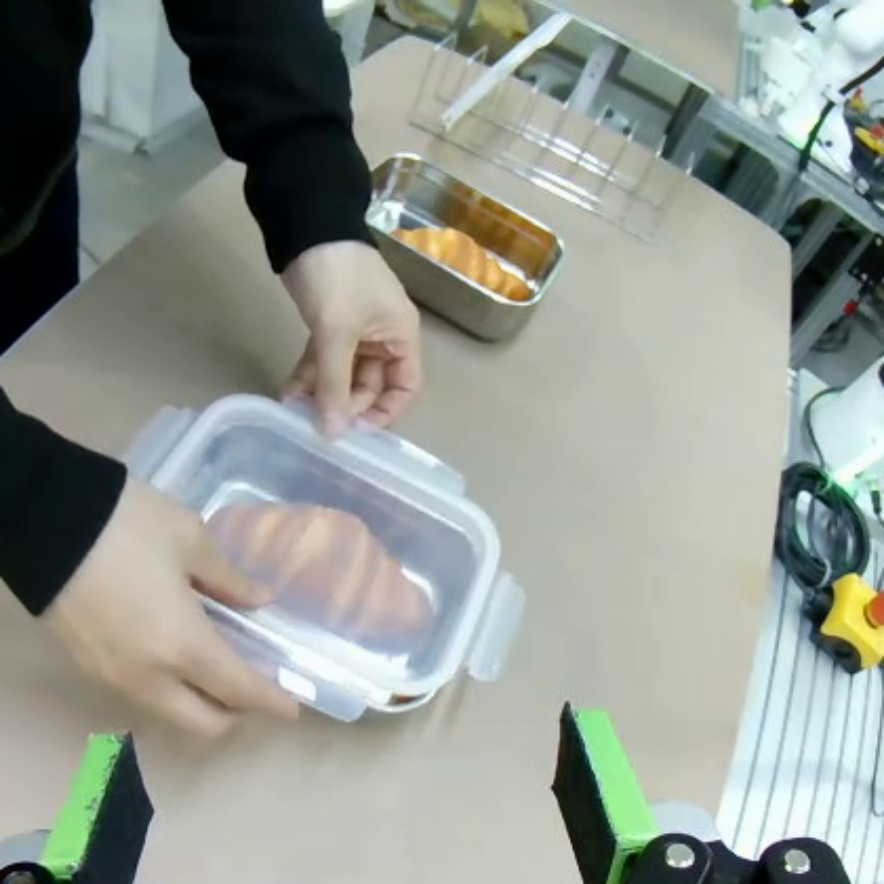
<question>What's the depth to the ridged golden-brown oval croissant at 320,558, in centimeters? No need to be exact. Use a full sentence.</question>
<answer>The range from the camera to the ridged golden-brown oval croissant at 320,558 is 42 centimeters.</answer>
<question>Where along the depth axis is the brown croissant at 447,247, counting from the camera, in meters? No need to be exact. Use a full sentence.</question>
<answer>The brown croissant at 447,247 has a depth from the camera of 0.62 meters.</answer>
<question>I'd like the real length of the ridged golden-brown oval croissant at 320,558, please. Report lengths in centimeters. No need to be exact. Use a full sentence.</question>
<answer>The actual length of the ridged golden-brown oval croissant at 320,558 is close to 12 centimeters.</answer>
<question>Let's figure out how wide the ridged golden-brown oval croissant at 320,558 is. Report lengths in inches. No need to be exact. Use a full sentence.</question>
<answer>Width-wise, the ridged golden-brown oval croissant at 320,558 comes in at 3 inches.</answer>
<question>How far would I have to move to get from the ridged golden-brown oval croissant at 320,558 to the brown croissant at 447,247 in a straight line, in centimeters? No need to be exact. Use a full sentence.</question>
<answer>The actual distance between the ridged golden-brown oval croissant at 320,558 and the brown croissant at 447,247 is close to 33 centimeters.</answer>
